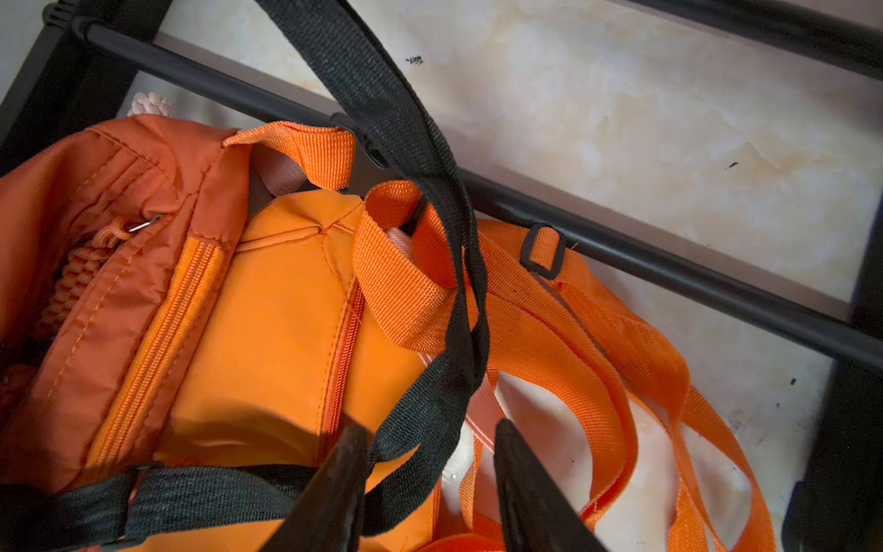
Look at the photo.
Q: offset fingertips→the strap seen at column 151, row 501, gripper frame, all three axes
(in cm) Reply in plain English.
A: 13.7 cm left, 7.2 cm down and 2.2 cm forward to reach the strap seen at column 151, row 501.
